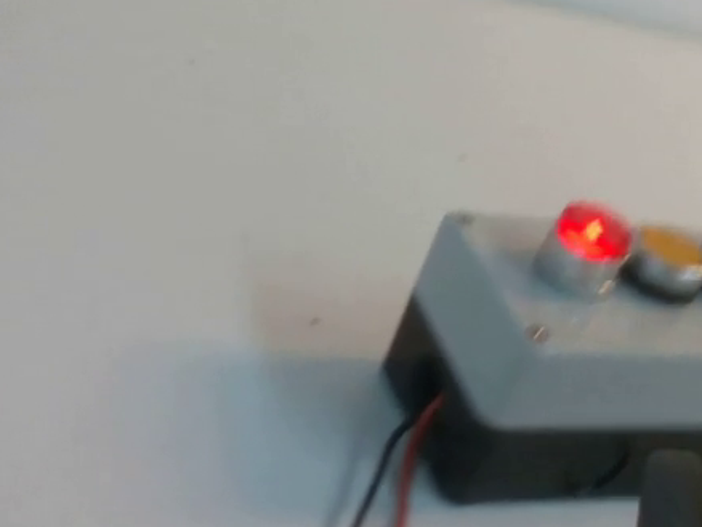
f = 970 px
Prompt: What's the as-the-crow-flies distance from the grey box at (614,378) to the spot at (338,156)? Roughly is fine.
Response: 24 centimeters

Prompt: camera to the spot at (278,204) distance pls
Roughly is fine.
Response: 45 centimeters

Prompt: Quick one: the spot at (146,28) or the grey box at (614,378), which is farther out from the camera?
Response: the spot at (146,28)

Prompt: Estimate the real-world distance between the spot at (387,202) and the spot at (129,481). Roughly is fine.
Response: 22 centimeters

